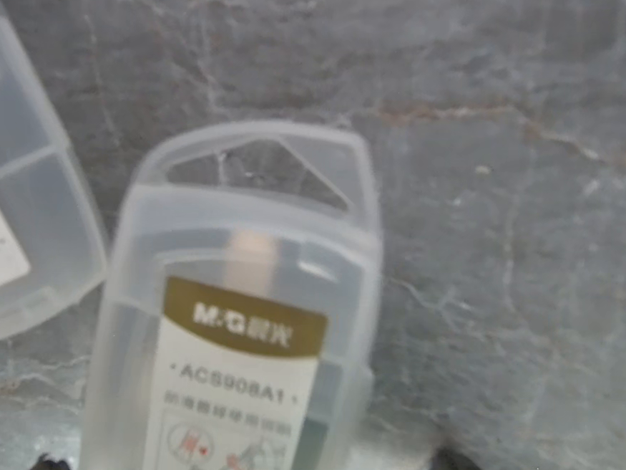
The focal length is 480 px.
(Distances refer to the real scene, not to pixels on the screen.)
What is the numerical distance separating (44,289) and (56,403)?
40mm

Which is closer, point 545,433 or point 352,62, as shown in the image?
point 352,62

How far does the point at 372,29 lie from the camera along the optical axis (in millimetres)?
74

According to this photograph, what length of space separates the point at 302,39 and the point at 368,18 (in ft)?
0.03

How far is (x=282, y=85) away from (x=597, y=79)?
0.155 ft

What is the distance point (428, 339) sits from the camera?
0.300 ft

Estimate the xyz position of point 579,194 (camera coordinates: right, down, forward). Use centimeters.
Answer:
(4.2, -0.6, 8.2)

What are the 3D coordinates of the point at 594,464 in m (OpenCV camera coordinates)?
(0.052, 0.040, 0.100)

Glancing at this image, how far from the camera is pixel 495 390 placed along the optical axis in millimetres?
95

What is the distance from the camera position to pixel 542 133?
0.260 ft

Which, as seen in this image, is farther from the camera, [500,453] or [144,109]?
[500,453]

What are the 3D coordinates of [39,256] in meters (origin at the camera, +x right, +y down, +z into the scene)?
(-0.043, 0.003, 0.070)

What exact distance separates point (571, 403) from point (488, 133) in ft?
0.16

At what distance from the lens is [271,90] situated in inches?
3.03

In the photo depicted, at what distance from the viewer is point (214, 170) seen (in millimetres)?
81

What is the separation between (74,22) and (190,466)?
2.79 inches

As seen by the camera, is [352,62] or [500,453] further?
[500,453]

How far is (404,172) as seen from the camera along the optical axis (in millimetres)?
81

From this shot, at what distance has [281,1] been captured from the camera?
72 millimetres

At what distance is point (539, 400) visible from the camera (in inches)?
3.76

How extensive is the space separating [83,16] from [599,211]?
0.09 meters
